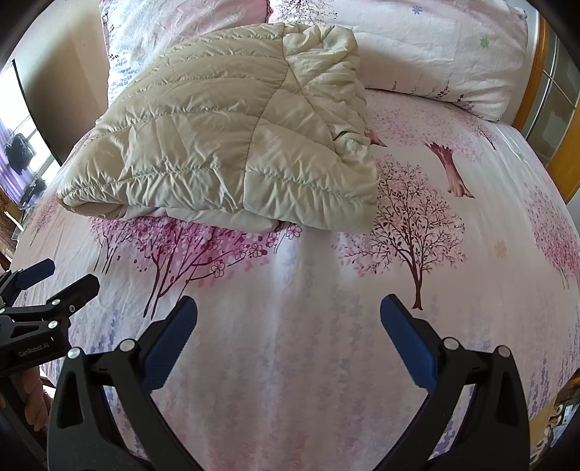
Seen from the camera, the jacket at (232, 145) lies at a depth of 12.5 centimetres.
Seen from the camera, point (390, 346) lies at a depth of 12.1 centimetres.
Seen from the camera, point (146, 96) lies at a depth of 13.1 centimetres.
Seen from the camera, point (322, 51) lies at a depth of 17.2 centimetres.
Seen from the camera, point (241, 328) lies at a depth of 13.5 centimetres.
Seen from the camera, point (434, 296) lies at a depth of 13.5 centimetres.
The depth of point (317, 155) is 13.2 centimetres.
